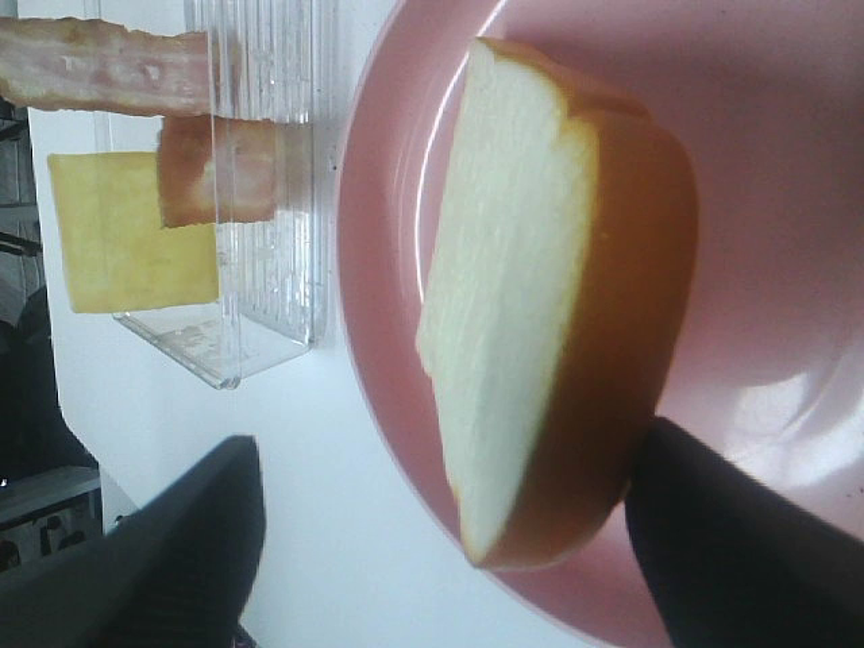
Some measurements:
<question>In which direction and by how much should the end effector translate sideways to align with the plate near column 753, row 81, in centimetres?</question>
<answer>right: 7.8</answer>
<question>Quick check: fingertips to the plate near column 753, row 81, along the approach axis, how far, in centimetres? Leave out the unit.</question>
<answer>6.8</answer>
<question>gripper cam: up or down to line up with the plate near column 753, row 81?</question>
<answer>up</answer>
